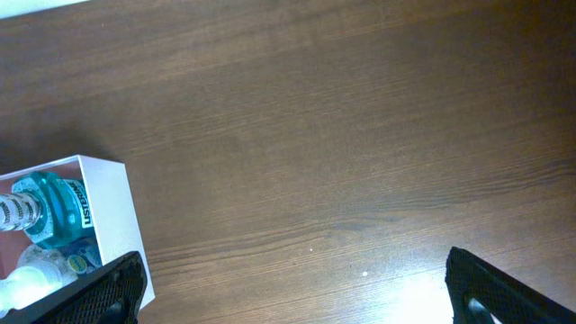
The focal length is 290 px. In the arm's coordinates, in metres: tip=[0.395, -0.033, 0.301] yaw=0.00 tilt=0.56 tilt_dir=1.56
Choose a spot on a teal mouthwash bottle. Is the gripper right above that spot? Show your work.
Teal mouthwash bottle: pixel (45, 210)
Spot straight below the gripper: (284, 216)
Offset right in the image: about -0.229 m
Offset up in the image: about 0.010 m
Image right, in the arm's axes = (cos(yaw), sin(yaw)) = (cos(0.00), sin(0.00)) = (1.000, 0.000)
Image up, in the arm's axes = (-sin(yaw), cos(yaw)) = (0.000, 1.000)
Move = offset right * image right + offset up * image up = -0.229 * (1.000, 0.000) + 0.010 * (0.000, 1.000) = (-0.229, 0.010) m
Goal = tip + move = (0.395, -0.033) + (-0.229, 0.010) = (0.166, -0.023) m
Length of the move = sqrt((-0.229)^2 + 0.010^2) = 0.229 m
Lined up (within 0.02 m)? 0.229 >= 0.02, so no
